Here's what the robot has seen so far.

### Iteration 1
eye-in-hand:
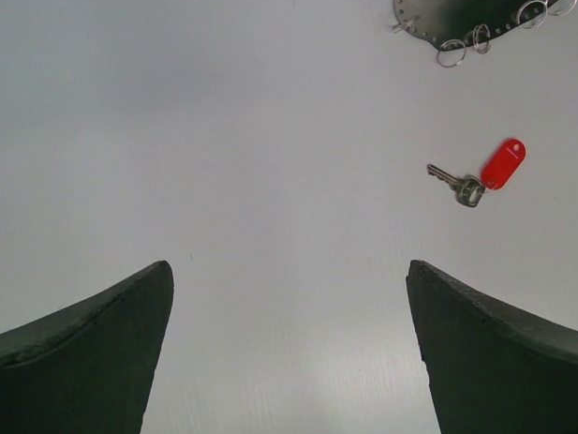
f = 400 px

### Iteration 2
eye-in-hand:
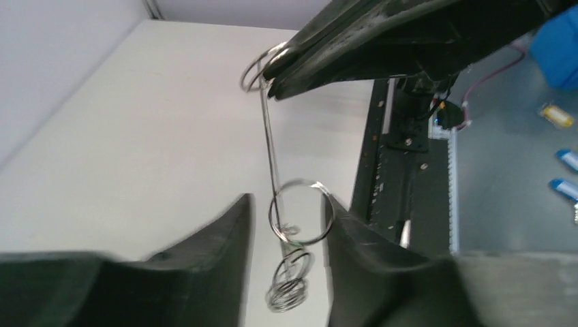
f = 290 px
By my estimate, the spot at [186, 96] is sixty-seven centimetres from the camera.
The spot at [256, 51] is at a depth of seventy-four centimetres.
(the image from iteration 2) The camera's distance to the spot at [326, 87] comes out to sixty-four centimetres.
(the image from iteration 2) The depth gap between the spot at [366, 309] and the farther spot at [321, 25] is three centimetres.
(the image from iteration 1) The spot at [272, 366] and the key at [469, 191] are twenty-two centimetres apart.
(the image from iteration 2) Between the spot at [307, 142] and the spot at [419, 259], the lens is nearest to the spot at [419, 259].
